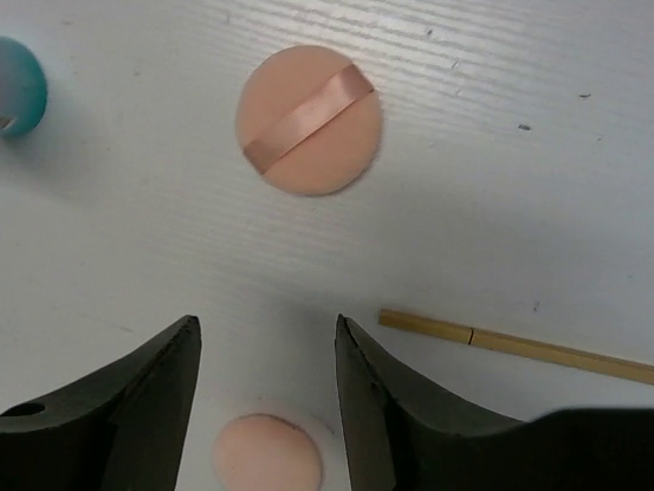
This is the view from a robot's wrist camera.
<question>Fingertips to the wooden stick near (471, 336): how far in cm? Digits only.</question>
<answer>10.3</answer>
